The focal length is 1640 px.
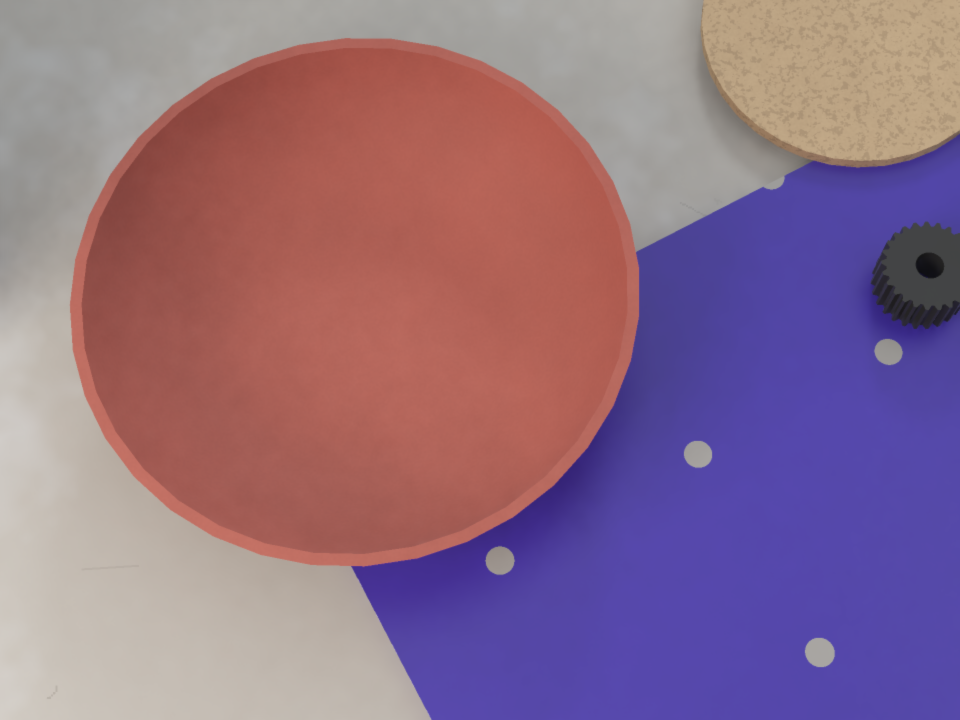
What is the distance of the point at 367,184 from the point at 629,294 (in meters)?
0.088

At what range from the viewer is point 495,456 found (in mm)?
424

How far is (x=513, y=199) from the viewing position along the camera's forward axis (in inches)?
17.62

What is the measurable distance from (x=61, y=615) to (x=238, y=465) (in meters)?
0.061

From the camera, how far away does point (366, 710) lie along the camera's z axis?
16.39 inches

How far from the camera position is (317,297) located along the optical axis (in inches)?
17.63

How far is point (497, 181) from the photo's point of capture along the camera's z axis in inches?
17.68

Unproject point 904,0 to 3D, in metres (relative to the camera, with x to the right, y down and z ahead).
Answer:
(0.123, -0.104, 0.475)

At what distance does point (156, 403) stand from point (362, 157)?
0.296 feet

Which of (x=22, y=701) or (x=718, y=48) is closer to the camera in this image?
(x=22, y=701)

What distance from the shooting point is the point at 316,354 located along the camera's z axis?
1.451 feet

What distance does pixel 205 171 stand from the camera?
0.446 meters

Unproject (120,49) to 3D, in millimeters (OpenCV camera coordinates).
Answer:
(-106, -92, 484)

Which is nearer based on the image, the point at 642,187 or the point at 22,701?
the point at 22,701

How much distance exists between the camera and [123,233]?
1.419 ft

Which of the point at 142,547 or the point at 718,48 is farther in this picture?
the point at 718,48

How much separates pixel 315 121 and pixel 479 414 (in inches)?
3.69
